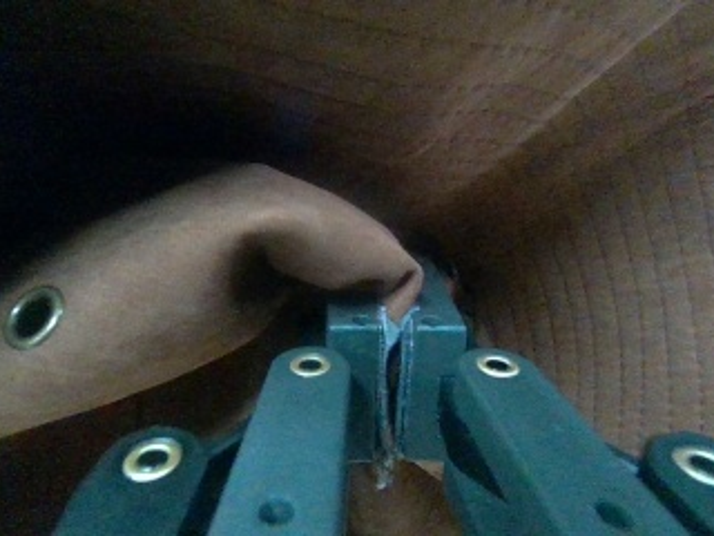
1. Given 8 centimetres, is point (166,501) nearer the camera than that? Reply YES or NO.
YES
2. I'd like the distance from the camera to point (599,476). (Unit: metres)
0.06 metres
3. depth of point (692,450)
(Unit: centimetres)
6 centimetres
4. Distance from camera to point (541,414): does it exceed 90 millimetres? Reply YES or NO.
NO
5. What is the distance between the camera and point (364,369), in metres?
0.09 metres
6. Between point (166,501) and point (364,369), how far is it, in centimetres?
4 centimetres
